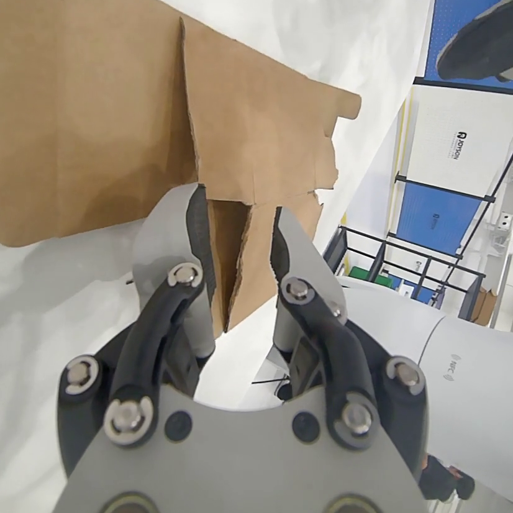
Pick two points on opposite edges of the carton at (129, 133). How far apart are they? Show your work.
True size ≈ 8.8 cm
Opposite edges: (88, 230), (181, 12)
Size in the image = √((181 − 88)² + (230 − 12)²) = 237 px
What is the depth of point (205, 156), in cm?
13.1
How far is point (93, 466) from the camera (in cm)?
4.9
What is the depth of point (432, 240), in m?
3.97
